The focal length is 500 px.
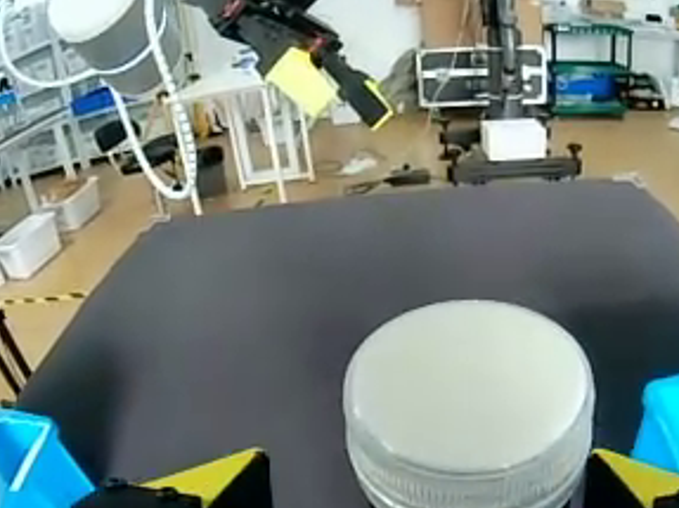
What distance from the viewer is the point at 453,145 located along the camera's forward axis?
2.87 m

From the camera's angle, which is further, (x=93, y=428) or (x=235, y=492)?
(x=93, y=428)

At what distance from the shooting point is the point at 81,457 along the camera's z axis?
325mm

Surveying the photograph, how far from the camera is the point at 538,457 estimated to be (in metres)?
0.06

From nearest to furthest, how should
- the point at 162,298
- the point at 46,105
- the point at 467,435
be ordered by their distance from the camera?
the point at 467,435 < the point at 162,298 < the point at 46,105

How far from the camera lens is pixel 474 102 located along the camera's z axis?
11.370 ft

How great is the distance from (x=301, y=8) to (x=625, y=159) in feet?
9.43

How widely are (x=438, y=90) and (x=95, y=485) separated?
364.9 cm

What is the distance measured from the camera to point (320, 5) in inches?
153.90

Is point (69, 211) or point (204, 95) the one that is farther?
point (69, 211)

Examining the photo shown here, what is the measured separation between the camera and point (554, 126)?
3.27 metres

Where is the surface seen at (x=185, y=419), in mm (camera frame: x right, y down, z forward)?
(-119, 119, 347)

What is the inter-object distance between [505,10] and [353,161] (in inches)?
53.14

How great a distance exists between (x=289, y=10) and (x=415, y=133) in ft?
10.68

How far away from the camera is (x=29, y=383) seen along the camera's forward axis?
16.23 inches

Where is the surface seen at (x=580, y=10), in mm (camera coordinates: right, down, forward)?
(1983, -2199, 3647)

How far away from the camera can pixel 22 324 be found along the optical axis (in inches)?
80.29

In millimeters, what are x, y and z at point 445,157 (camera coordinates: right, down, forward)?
(623, -586, 2920)

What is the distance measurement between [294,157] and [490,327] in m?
2.90

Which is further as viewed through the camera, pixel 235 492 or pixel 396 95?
pixel 396 95

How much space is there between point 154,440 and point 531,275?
0.35 meters

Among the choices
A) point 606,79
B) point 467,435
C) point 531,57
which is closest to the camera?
point 467,435

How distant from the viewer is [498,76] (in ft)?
7.68
